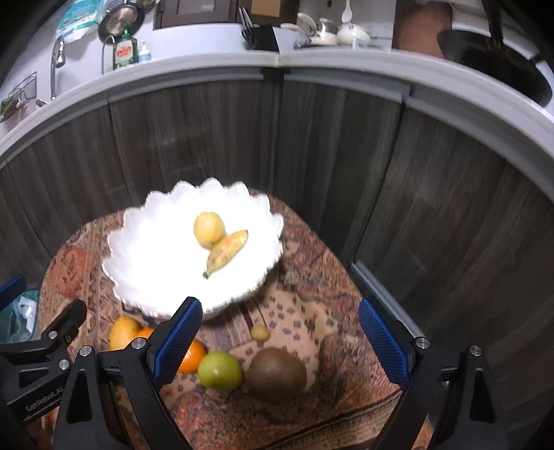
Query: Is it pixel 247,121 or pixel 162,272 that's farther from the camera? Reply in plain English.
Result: Pixel 247,121 is further.
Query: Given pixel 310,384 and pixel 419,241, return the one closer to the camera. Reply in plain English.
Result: The nearer one is pixel 310,384.
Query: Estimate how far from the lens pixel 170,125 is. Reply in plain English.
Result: I'd estimate 16.7 in.
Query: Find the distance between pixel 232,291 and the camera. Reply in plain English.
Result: The camera is 11.3 in from pixel 232,291.
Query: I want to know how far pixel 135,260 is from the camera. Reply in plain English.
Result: That's 11.6 in.
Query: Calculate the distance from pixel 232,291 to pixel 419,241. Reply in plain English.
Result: I'd say 11.3 in.
